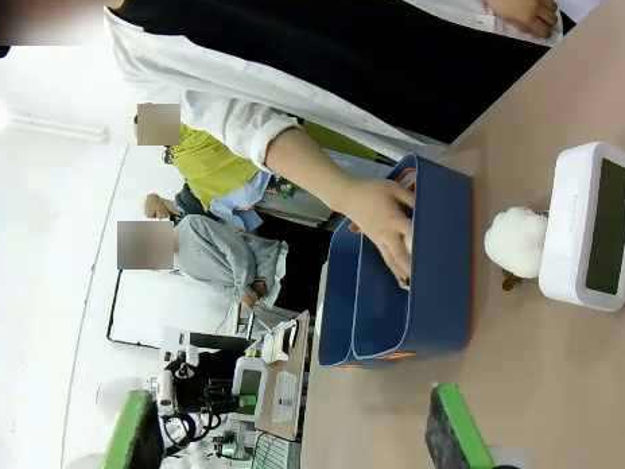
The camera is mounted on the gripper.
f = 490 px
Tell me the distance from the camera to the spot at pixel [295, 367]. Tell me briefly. About 88.6 inches.
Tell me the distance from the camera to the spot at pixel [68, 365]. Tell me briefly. 159.4 inches, roughly.
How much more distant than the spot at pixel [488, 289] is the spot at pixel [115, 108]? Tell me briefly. Around 152.1 inches, I think.
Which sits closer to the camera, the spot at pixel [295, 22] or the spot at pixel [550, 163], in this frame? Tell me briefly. Looks like the spot at pixel [550, 163].
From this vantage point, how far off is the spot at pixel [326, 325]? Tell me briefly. It's 36.6 inches away.
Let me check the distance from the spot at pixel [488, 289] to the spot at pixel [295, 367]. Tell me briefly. roughly 70.1 inches
